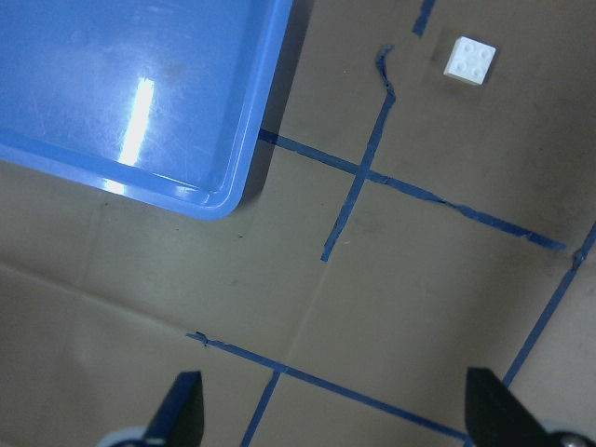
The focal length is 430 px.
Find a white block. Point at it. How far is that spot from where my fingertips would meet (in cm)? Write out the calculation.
Where the fingertips would meet: at (332, 382), depth ≈ 16.0 cm
White block: at (470, 60), depth ≈ 39.8 cm
Ahead = object depth − fingertip depth = 39.8 − 16.0 = 23.8 cm
Right of the fingertips ≈ 14.4 cm
Down from the fingertips ≈ -20.9 cm
Straight-line distance = √(ahead² + right² + down²) = √(23.8² + 14.4² + (-20.9)²) = 34.8 cm
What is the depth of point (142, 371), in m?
0.502
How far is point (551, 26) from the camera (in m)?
0.388
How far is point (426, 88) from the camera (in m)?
0.409
